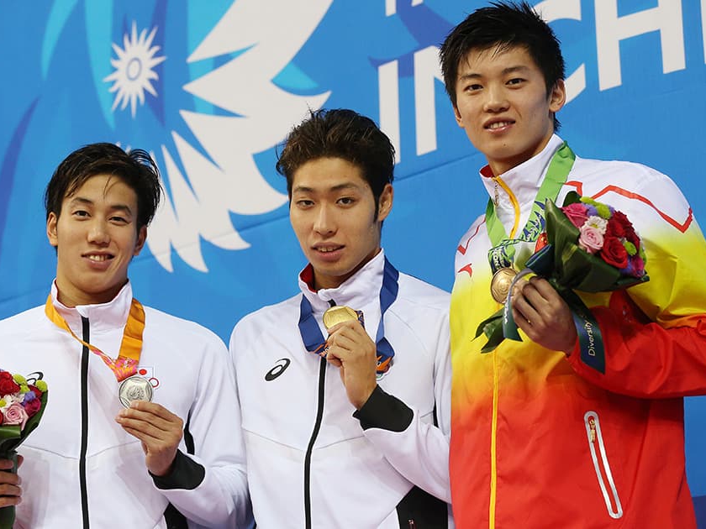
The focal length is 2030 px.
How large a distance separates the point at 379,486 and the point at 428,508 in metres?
0.12

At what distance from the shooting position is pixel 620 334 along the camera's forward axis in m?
3.66

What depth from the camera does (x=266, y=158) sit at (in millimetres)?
7103

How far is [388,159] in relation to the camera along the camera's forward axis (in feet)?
16.5

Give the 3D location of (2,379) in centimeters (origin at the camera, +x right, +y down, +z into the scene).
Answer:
(-78, 26, 453)

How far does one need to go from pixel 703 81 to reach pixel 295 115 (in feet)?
7.25

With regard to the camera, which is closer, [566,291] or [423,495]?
[566,291]

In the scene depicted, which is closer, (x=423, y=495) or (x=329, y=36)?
(x=423, y=495)

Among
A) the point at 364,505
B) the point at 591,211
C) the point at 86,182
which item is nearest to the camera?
the point at 591,211

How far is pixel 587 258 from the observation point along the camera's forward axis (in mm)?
3403

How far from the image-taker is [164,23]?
26.6 ft

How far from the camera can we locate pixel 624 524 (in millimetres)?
3611

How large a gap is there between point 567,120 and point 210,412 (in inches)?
49.6

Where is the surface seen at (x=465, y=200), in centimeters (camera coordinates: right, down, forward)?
(33, -19, 589)

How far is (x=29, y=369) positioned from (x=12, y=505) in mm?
518

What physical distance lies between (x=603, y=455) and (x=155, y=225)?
14.0 ft

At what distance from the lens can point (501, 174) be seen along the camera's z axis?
4375mm

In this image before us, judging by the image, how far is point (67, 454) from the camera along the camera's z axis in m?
4.84

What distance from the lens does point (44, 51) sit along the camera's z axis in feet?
29.8

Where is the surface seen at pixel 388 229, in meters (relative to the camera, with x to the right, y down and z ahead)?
(0.11, -0.11, 6.32)

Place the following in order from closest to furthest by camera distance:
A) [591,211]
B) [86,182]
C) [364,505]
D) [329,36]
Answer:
[591,211]
[364,505]
[86,182]
[329,36]

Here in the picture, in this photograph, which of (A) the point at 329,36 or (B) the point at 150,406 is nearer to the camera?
(B) the point at 150,406

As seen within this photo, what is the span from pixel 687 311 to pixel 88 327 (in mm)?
1909
